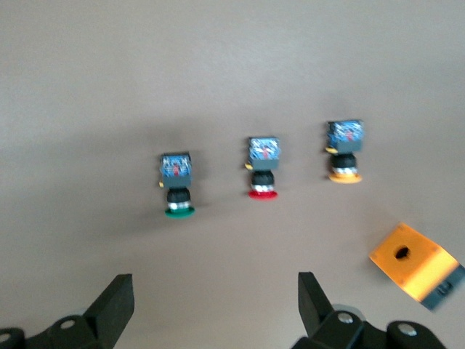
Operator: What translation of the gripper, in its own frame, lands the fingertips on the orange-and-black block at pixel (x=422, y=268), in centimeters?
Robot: 24.7 cm to the right, then 7.7 cm down, then 17.3 cm forward
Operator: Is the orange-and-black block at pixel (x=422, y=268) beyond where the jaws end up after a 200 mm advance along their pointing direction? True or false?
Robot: False
